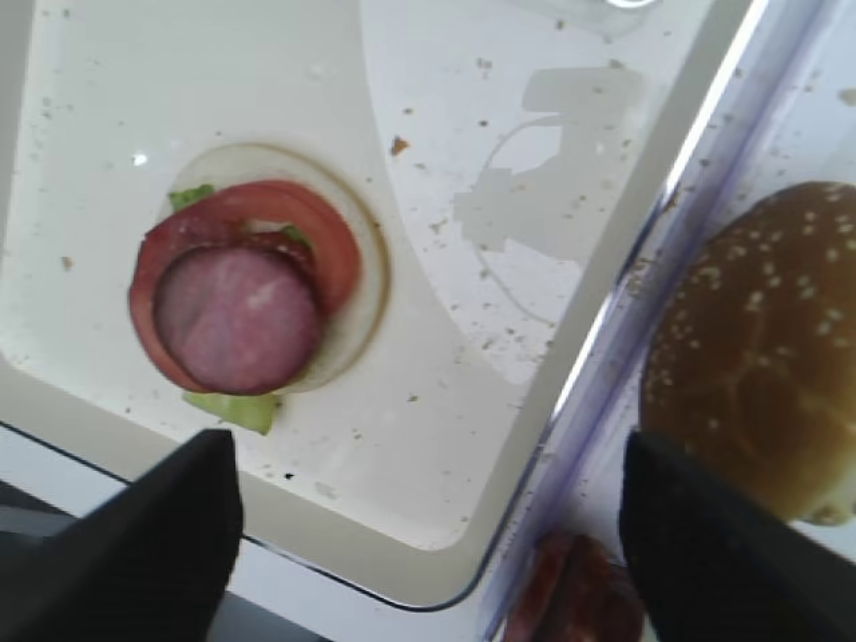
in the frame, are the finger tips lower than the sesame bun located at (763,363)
Yes.
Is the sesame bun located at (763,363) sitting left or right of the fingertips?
Right.
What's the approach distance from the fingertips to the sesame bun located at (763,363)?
2.8 centimetres.
